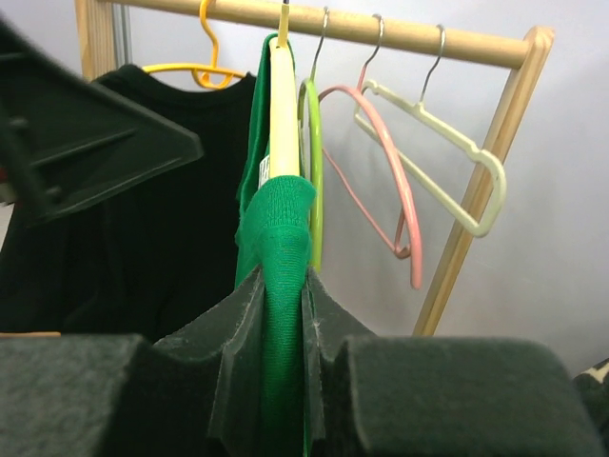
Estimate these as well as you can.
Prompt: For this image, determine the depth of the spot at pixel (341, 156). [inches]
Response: 27.3 inches

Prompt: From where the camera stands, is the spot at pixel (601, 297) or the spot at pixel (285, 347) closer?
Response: the spot at pixel (285, 347)

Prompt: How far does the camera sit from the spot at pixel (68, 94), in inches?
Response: 6.2 inches

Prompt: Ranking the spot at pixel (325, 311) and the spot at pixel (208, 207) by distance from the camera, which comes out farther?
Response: the spot at pixel (208, 207)

